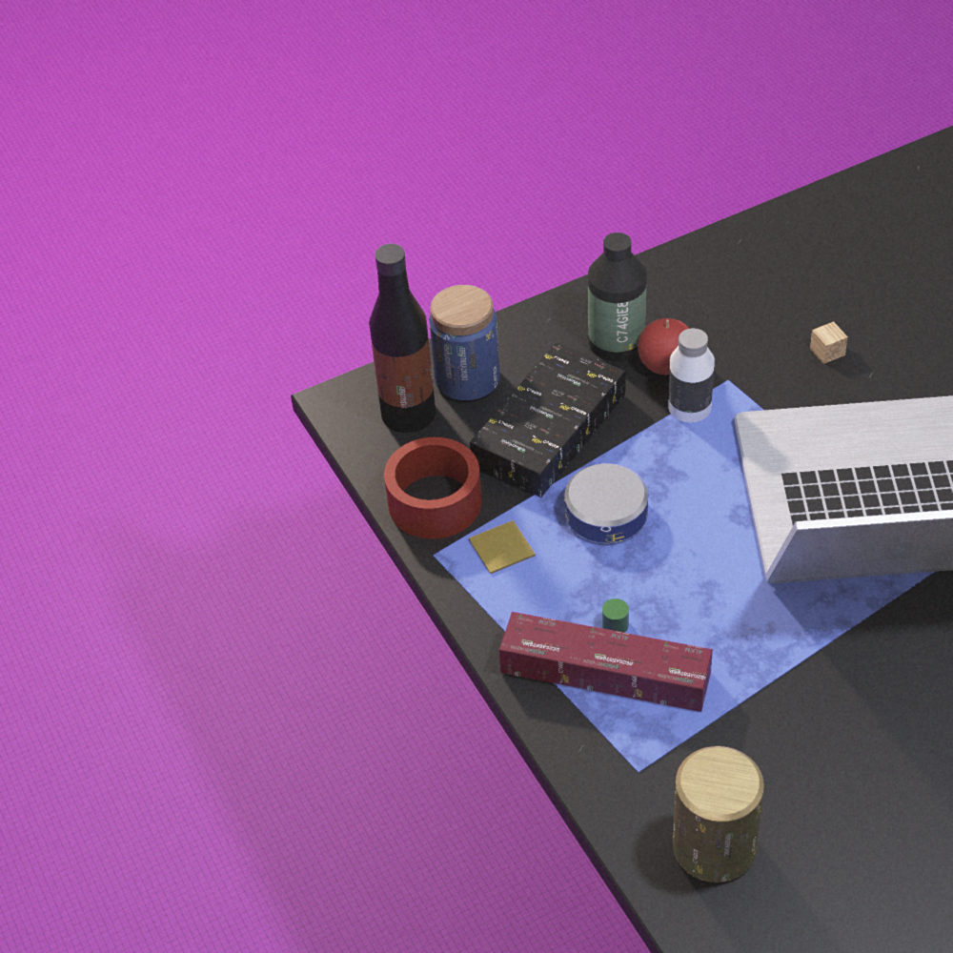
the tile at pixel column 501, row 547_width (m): 0.05
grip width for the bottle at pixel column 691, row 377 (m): 0.04
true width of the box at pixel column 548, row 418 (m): 0.10
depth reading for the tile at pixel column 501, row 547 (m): 1.88
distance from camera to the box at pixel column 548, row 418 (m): 1.95
